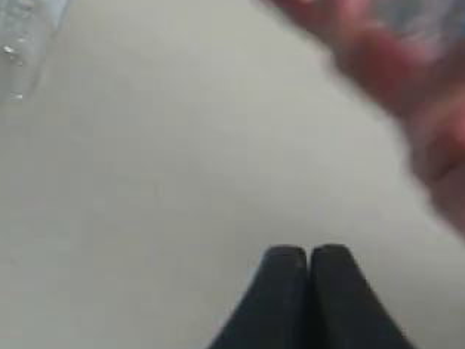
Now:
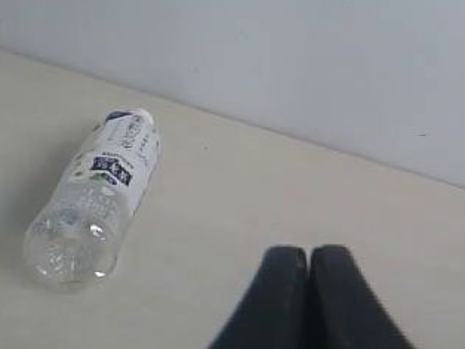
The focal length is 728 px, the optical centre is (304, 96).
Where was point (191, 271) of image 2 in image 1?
[125, 90]
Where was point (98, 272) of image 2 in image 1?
[16, 95]
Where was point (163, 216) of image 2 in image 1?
[96, 17]
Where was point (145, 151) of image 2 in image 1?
out of view
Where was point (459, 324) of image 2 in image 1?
[404, 167]
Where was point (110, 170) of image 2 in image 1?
out of view
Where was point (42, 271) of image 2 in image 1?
out of view
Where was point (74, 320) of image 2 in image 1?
out of view
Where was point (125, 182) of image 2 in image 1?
out of view
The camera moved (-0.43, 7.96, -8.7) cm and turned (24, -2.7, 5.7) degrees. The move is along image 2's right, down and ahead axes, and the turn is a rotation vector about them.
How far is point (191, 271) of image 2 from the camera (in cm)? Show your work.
In image 1: (125, 90)
Lens distortion: small
Without the rotation = (125, 90) rotated by (-24, 2.7, -5.7) degrees = (163, 429)
Shift in y = 429 - 271 = 158 px
Pixels from centre = 429 - 96 = 333 px
Depth = (focal length * move down - pixels from centre * move ahead) / shift = (728 * 7.96 - 333 * (-8.7)) / 158 = (5794.88 - (-2897.1)) / 158 = 8691.98 / 158 = 55.0 cm
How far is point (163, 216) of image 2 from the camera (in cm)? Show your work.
In image 1: (96, 17)
Lens distortion: small
Without the rotation = (96, 17) rotated by (-24, 2.7, -5.7) degrees = (132, 349)
Shift in y = 349 - 216 = 133 px
Pixels from centre = 349 - 96 = 253 px
Depth = (focal length * move down - pixels from centre * move ahead) / shift = (728 * 7.96 - 253 * (-8.7)) / 133 = (5794.88 - (-2201.1)) / 133 = 7995.98 / 133 = 60.1 cm
